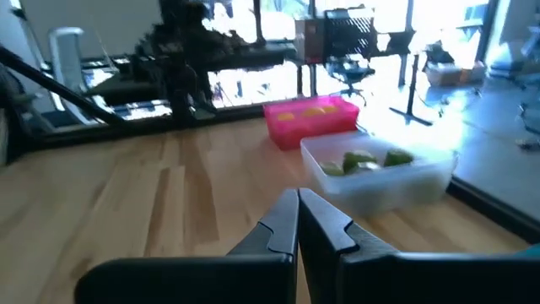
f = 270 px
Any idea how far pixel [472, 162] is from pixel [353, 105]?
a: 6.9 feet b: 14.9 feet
a

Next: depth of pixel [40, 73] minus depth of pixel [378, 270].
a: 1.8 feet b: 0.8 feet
a

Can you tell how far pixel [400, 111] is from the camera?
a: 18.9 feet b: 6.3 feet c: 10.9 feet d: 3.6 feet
c

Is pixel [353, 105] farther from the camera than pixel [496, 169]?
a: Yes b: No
b

